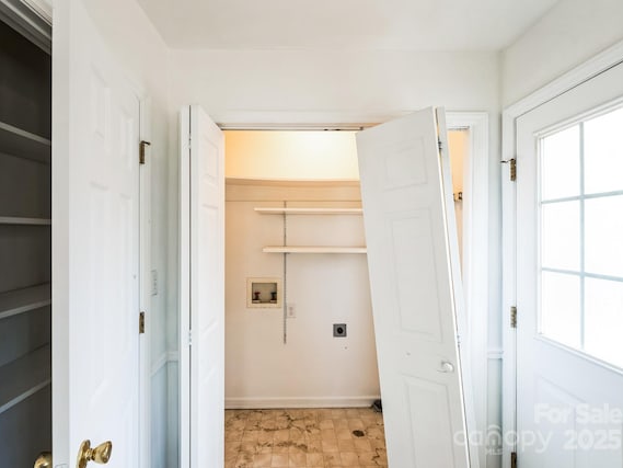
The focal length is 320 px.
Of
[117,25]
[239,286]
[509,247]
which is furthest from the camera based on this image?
[239,286]

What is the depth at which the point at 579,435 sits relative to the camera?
1.31m

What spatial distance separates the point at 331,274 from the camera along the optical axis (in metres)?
2.83

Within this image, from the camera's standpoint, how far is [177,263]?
5.53 feet

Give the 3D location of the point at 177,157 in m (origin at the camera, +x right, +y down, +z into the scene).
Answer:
(-0.71, -0.41, 1.67)

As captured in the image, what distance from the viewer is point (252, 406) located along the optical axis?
9.05 feet

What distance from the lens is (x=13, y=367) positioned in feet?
3.80

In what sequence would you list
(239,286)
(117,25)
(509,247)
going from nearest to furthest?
(117,25) < (509,247) < (239,286)

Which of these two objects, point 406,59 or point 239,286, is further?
point 239,286

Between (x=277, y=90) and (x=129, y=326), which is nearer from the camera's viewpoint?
(x=129, y=326)

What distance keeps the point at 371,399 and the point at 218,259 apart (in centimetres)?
198

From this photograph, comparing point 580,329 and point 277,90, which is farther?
point 277,90

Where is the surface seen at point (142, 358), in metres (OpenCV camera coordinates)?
(-0.73, 0.54, 1.35)

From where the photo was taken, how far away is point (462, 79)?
1.77 m

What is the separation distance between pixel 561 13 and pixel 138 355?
2291 mm

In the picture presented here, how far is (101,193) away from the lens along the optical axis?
93cm

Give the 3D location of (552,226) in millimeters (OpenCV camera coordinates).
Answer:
(1073, -34, 1488)

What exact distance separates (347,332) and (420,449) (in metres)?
1.31

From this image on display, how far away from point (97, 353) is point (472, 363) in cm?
173

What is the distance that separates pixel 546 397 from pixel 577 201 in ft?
2.87

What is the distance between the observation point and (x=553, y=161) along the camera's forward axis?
1.48 meters

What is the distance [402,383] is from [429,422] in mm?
193

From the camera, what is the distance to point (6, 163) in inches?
48.9
